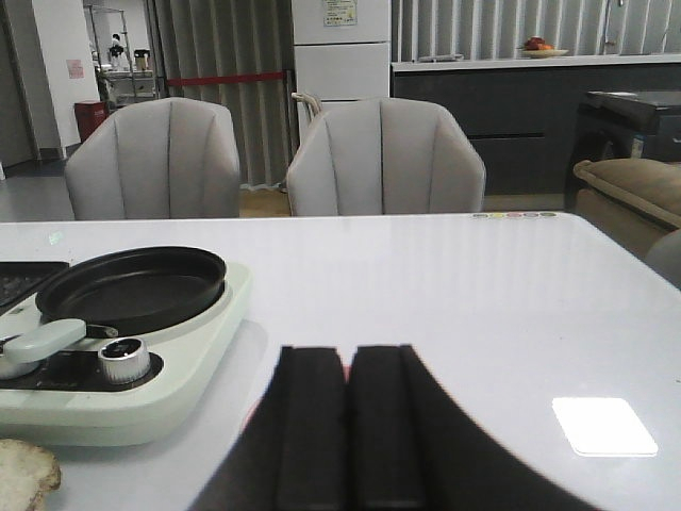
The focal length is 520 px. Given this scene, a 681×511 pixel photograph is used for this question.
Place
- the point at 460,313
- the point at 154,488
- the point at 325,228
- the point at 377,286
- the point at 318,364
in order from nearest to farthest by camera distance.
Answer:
the point at 318,364, the point at 154,488, the point at 460,313, the point at 377,286, the point at 325,228

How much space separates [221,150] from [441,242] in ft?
2.778

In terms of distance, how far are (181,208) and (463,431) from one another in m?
1.575

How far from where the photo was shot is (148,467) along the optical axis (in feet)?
1.244

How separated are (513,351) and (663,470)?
0.165m

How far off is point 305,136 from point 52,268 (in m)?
0.858

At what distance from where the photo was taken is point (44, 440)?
36.6 cm

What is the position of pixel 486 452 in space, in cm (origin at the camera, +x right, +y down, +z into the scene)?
(2.3, 3.2, 8.0)

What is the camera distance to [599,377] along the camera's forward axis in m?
0.464

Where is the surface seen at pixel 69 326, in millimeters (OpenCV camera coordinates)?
(-195, 61, 385)

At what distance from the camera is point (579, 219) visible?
0.887 metres

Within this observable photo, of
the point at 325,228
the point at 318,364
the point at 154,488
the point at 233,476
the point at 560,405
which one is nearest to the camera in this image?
the point at 233,476

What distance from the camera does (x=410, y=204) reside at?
4.600 ft

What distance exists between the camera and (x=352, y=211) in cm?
140.3

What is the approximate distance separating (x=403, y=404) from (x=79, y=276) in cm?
51.5

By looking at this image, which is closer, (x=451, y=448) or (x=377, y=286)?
(x=451, y=448)

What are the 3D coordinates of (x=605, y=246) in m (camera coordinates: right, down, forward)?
(0.388, 0.005, 0.763)

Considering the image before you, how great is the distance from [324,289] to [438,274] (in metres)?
0.154

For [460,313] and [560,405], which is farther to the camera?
[460,313]

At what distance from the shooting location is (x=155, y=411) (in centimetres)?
35.9

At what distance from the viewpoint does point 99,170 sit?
4.924 ft

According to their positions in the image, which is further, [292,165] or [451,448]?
[292,165]

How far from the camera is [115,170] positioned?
1.533 meters
